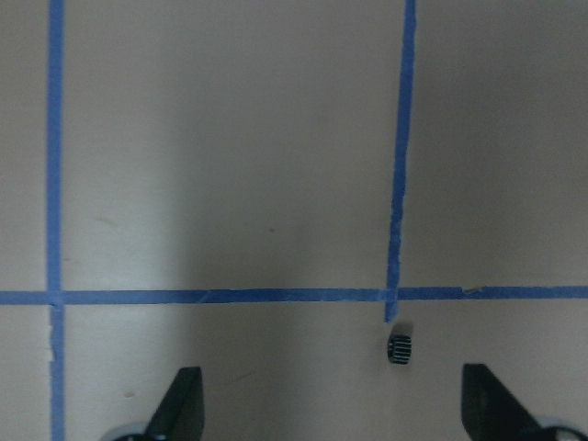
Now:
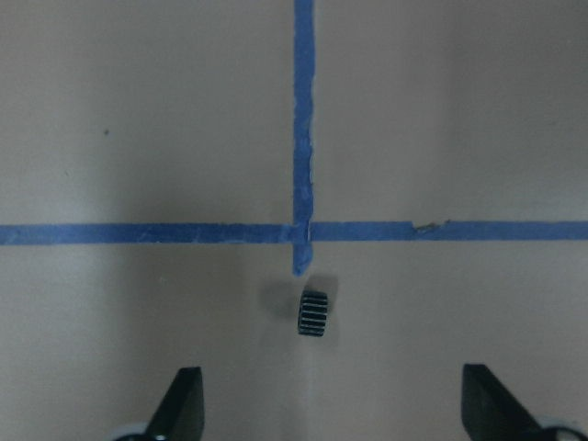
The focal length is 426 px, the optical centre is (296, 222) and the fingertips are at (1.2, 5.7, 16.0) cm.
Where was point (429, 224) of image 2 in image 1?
[472, 288]
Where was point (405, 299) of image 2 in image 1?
[456, 339]
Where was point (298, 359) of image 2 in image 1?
[387, 380]
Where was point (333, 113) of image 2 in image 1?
[415, 218]
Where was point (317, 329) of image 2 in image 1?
[404, 358]
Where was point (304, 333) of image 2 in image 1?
[393, 362]
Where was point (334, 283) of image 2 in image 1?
[411, 328]
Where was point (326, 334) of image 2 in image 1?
[405, 363]
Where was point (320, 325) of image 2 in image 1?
[406, 356]
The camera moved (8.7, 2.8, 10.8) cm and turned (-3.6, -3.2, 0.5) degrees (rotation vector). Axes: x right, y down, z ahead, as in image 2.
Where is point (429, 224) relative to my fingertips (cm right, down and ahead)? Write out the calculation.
In image 1: (472, 288)
Lens distortion: small
With the camera's turn undone = (472, 288) rotated by (3.6, 3.2, -0.5) degrees = (500, 260)
Parallax in x = 500 − 429 = 71 px
Pixels from centre = 500 − 296 = 204 px
Depth = (focal length × move right − pixels from centre × move ahead) / parallax = (426 × 8.7 − 204 × 10.8) / 71 = (3706.2 − 2203.2) / 71 = 1503 / 71 = 21.2 cm
Right of the camera = (x − centre x) × depth / focal length = (429 − 296) × 21.2 / 426 = 6.6 cm
Down from the camera = (y − centre y) × depth / focal length = (224 − 222) × 21.2 / 426 = 0.1 cm
Offset = (right, down, depth) − fingertips = (6.6, 0.1, 21.2) − (1.2, 5.7, 16.0) = (5.4, -5.6, 5.2) cm
Is that point where the fingertips would close? no
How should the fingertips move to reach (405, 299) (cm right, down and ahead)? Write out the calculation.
In image 1: (456, 339)
Lens distortion: small
With the camera's turn undone = (456, 339) rotated by (3.6, 3.2, -0.5) degrees = (482, 311)
Parallax in x = 482 − 405 = 77 px
Pixels from centre = 482 − 296 = 186 px
Depth = (focal length × move right − pixels from centre × move ahead) / parallax = (426 × 8.7 − 186 × 10.8) / 77 = (3706.2 − 2008.8) / 77 = 1697.4 / 77 = 22.0 cm
Right of the camera = (x − centre x) × depth / focal length = (405 − 296) × 22.0 / 426 = 5.6 cm
Down from the camera = (y − centre y) × depth / focal length = (299 − 222) × 22.0 / 426 = 4.0 cm
Offset = (right, down, depth) − fingertips = (5.6, 4.0, 22.0) − (1.2, 5.7, 16.0) = (4.4, -1.7, 6.0) cm
Is that point where the fingertips would close? no
